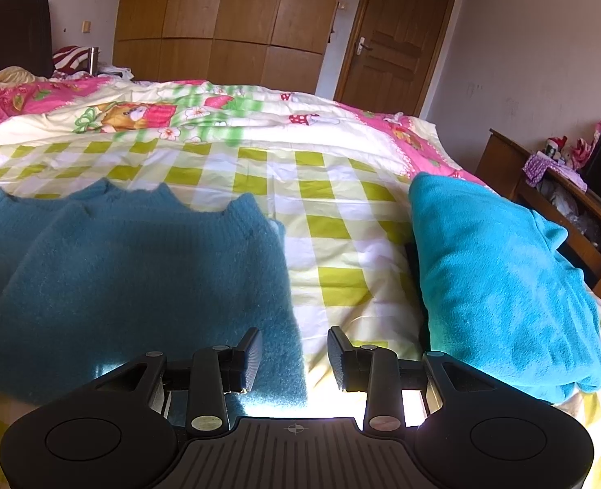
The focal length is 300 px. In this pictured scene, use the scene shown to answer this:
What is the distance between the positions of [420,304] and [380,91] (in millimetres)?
2841

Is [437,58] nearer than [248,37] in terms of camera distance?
No

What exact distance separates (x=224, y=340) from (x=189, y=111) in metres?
0.617

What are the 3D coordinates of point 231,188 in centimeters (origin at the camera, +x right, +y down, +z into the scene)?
(-10.6, -8.7, 45.8)

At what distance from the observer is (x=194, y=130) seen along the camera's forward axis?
0.592m

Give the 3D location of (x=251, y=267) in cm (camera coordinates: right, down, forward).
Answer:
(-4.2, 2.0, 25.7)

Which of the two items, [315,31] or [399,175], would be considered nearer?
[399,175]

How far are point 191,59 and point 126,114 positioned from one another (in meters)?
1.693

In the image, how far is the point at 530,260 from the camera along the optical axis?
0.844ft

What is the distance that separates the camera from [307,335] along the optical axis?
0.869 feet

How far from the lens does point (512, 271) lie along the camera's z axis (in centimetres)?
23.8

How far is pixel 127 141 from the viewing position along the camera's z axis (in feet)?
1.719

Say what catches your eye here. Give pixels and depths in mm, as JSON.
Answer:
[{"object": "pink cartoon-print quilt", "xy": [142, 111], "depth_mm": 610}, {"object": "green-and-white checked sheet", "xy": [337, 232], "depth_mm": 408}, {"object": "folded turquoise fleece garment", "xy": [496, 281], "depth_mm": 229}]

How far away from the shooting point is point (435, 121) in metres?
2.647

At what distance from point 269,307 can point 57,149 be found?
59.3 centimetres

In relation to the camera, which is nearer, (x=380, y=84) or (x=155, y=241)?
(x=155, y=241)

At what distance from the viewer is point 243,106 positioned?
804 millimetres

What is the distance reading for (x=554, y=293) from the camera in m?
0.224
